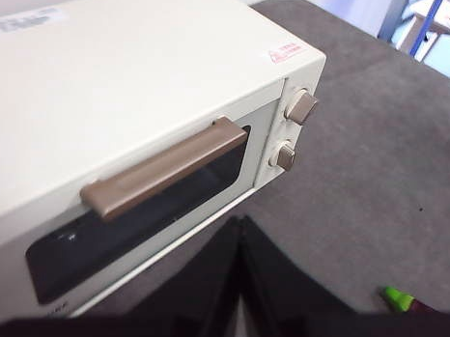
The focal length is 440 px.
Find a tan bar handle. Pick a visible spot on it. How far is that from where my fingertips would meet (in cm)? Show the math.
Where the fingertips would meet: pixel (242, 247), depth: about 12.3 cm
Tan bar handle: pixel (112, 195), depth: about 29.0 cm
Forward = object depth - fingertip depth = 29.0 - 12.3 = 16.7 cm
Right of the fingertips: about -8.5 cm
Down from the fingertips: about 0.5 cm
Distance = sqrt(forward^2 + right^2 + down^2) = sqrt(16.7^2 + (-8.5)^2 + 0.5^2) = 18.7 cm
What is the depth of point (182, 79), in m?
0.373
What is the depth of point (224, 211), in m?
0.507
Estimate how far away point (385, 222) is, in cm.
56.6
